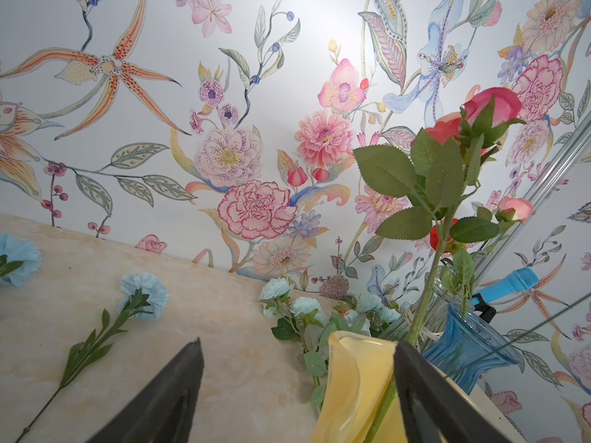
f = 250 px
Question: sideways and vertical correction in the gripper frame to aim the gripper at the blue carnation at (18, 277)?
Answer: Aligning the claw with the blue carnation at (18, 277) in gripper coordinates takes 34cm to the left and 11cm down.

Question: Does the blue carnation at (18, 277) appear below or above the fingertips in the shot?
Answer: In the shot, the blue carnation at (18, 277) is above the fingertips.

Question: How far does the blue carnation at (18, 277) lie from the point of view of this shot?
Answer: The camera is 30cm from the blue carnation at (18, 277).

